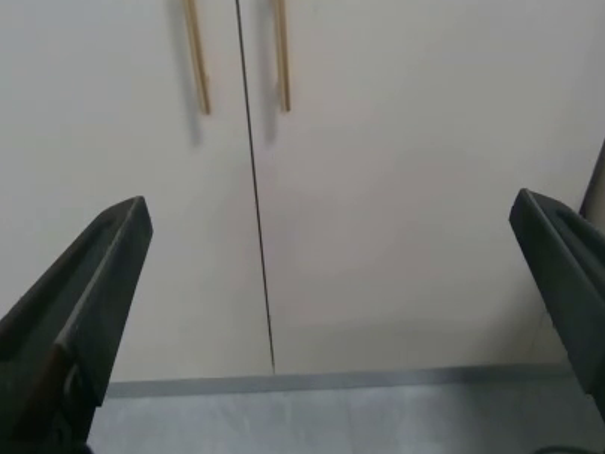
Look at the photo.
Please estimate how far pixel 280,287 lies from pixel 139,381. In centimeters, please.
29.0
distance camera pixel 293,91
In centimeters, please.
49.8
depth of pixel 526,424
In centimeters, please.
77.1
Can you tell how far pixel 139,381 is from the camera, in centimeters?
74.4
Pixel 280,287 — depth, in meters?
0.652
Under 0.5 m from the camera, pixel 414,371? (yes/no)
no
